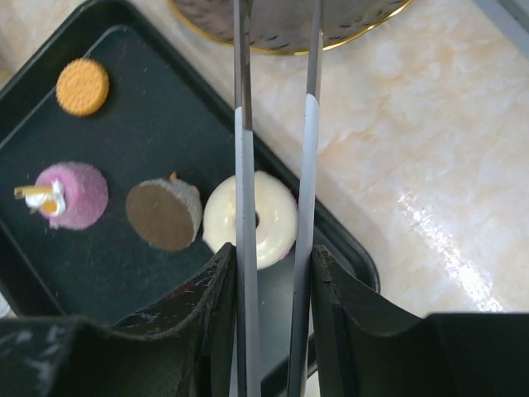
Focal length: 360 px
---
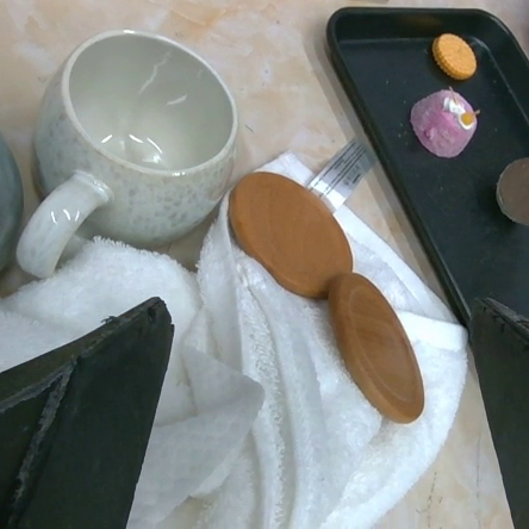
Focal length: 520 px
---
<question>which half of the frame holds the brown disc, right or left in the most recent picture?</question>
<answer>Right.</answer>
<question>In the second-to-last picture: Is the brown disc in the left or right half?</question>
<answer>Left.</answer>
